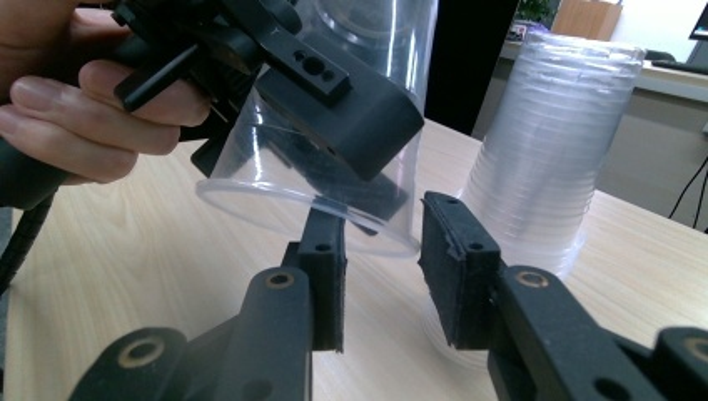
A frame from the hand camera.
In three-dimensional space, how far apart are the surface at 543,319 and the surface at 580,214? About 14.8 centimetres, straight-line.
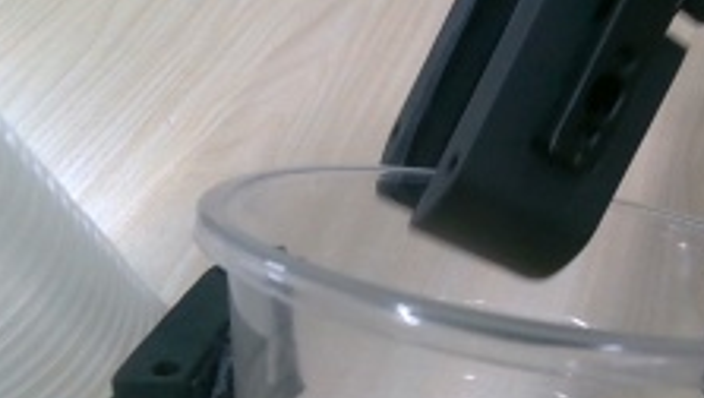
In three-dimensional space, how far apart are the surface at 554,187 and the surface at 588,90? About 1.4 centimetres, straight-line.
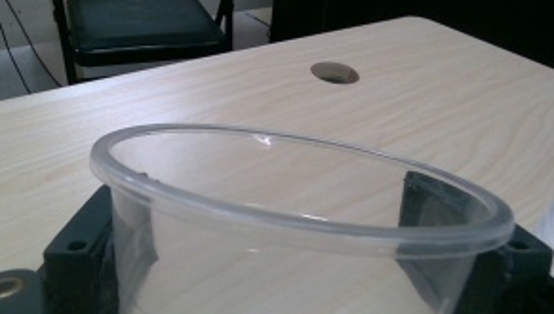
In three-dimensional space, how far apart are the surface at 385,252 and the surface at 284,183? About 7.4 centimetres, straight-line.
